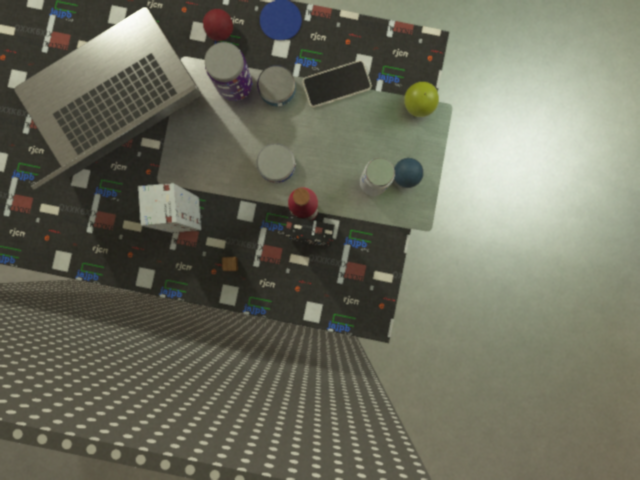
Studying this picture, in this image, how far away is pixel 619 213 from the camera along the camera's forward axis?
2.076 meters

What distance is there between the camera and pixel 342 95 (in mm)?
1206

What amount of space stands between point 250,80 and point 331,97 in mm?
185

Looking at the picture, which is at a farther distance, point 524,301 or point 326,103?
point 524,301

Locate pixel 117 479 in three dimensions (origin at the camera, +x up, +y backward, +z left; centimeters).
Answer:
(-91.4, -202.8, 77.3)

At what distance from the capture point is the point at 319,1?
83.47 inches

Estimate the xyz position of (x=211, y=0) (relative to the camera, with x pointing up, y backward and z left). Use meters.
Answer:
(0.553, -1.226, 0.250)

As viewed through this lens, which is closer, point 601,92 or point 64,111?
point 64,111

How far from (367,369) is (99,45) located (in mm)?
1018

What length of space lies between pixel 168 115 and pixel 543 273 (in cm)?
154.3

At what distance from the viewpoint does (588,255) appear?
206.8 cm

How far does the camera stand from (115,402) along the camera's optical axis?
2.405ft

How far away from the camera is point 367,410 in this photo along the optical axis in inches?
38.10

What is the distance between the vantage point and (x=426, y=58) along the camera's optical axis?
121.9cm

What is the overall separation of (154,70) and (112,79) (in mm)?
97

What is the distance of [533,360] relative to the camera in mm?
2048

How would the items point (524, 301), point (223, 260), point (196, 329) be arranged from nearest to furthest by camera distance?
point (223, 260), point (196, 329), point (524, 301)
